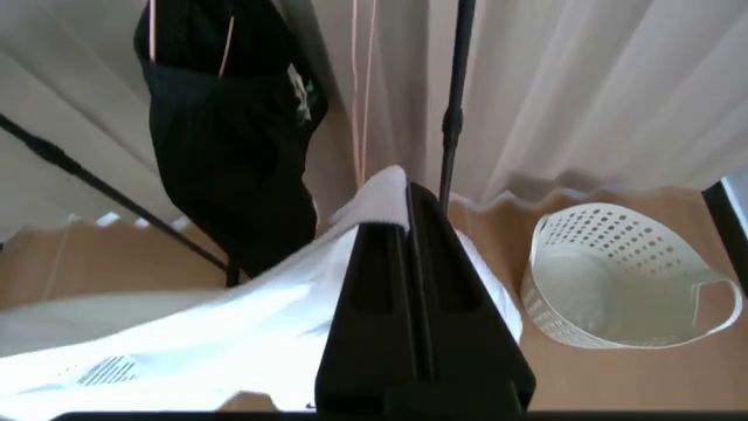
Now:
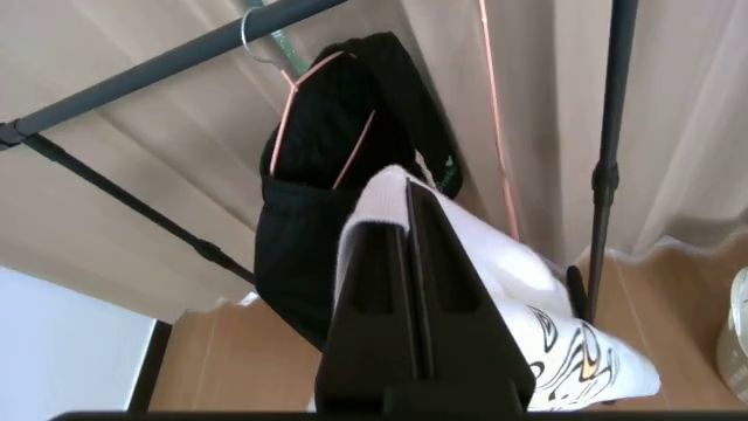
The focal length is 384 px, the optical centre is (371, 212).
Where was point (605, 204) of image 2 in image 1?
[452, 146]
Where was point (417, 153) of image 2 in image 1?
[293, 70]
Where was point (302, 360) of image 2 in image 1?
[165, 284]
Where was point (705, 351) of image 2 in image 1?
[515, 283]
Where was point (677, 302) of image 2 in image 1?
[505, 244]
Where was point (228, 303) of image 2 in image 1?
[80, 223]
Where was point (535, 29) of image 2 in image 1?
out of view
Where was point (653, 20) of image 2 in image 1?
out of view
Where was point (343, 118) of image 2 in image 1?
[213, 19]
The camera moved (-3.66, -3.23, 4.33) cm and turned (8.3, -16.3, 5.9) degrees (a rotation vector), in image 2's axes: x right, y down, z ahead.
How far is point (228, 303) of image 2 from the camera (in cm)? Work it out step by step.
Match in image 1: (80, 223)
Lens distortion: small
With the camera's turn undone = (80, 223) rotated by (-8.3, 16.3, -5.9) degrees = (226, 295)
Parallax in y = 295 − 303 = -8 px, too small to triangulate
Depth ≈ 164.5 cm
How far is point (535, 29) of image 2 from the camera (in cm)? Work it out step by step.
Match in image 1: out of view, so can't triangulate
Depth ≈ 55.5 cm
